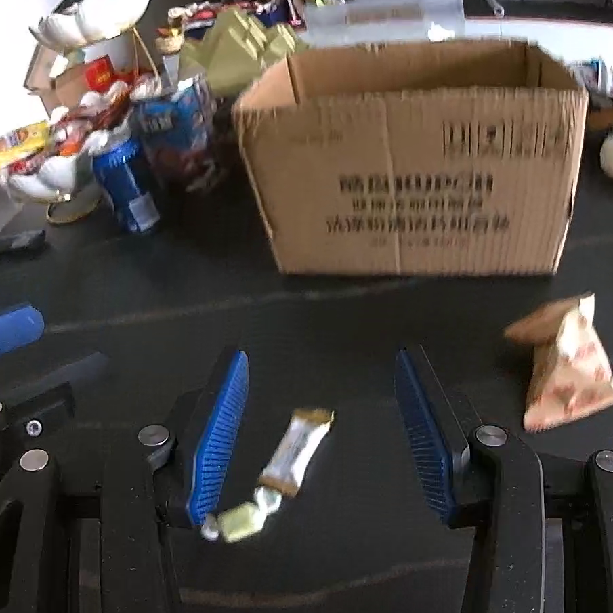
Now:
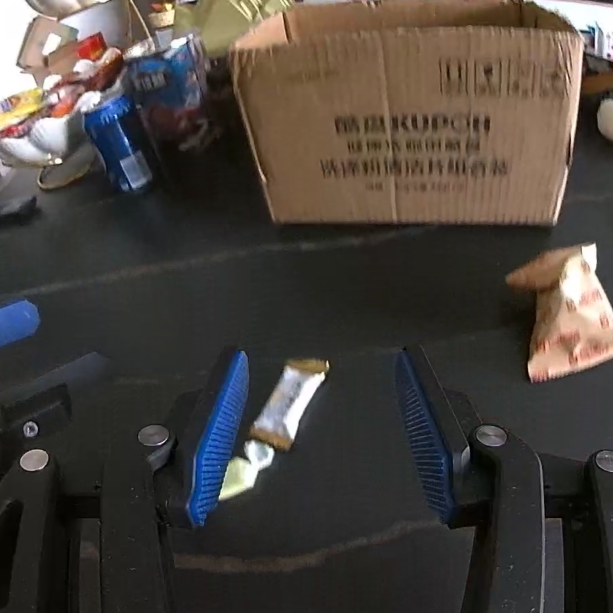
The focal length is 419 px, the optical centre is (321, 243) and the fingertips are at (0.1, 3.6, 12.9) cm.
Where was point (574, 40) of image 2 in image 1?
[577, 100]
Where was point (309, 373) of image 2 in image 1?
[315, 423]
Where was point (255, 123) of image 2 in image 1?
[260, 180]
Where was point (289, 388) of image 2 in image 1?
[296, 439]
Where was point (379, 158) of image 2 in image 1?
[383, 216]
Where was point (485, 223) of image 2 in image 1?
[487, 275]
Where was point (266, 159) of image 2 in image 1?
[272, 215]
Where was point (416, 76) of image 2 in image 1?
[420, 138]
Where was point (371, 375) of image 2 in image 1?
[374, 422]
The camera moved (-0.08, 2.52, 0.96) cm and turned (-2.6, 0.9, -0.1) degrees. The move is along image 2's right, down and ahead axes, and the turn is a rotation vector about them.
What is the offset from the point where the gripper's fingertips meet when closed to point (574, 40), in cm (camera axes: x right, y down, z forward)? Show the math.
Match in image 1: (577, 100)
Lens distortion: too large to triangulate
Estimated depth ~ 19.4 cm
Right of the camera ~ 15.0 cm
Down from the camera ~ -12.0 cm
Offset = (right, down, depth) - fingertips = (15.0, -12.0, 19.4) - (0.1, 3.6, 12.9) = (14.9, -15.6, 6.5) cm
Between the fingers? no
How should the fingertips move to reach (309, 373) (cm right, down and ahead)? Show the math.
Match in image 1: (315, 423)
Lens distortion: too large to triangulate
Estimated depth ~ 23.8 cm
Right of the camera ~ -0.7 cm
Down from the camera ~ 7.7 cm
Offset = (right, down, depth) - fingertips = (-0.7, 7.7, 23.8) - (0.1, 3.6, 12.9) = (-0.8, 4.1, 10.9) cm
Between the fingers? no
